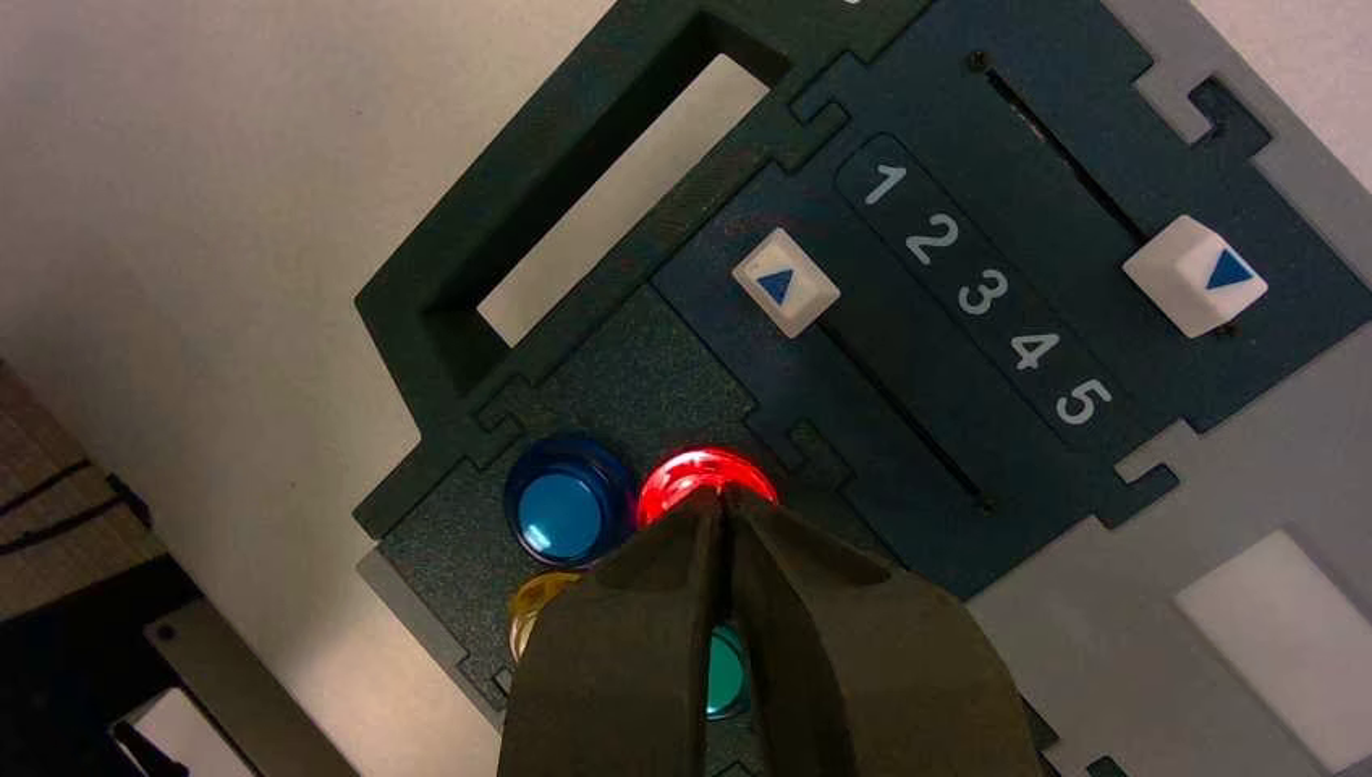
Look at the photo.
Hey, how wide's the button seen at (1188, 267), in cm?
1.9 cm
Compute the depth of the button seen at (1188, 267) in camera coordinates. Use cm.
11.9 cm
